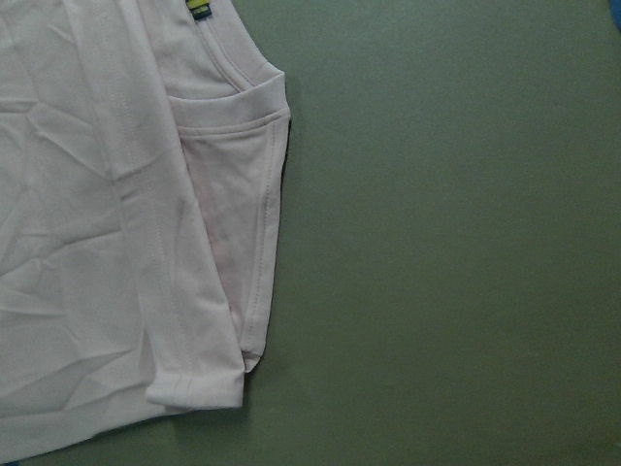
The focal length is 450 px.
camera range to the surface at (113, 378) (cm): 26.1
the surface at (573, 263) distance from viewpoint (cm): 22.7
camera range to the surface at (542, 16) (cm): 23.3
the surface at (77, 249) depth (cm): 26.6
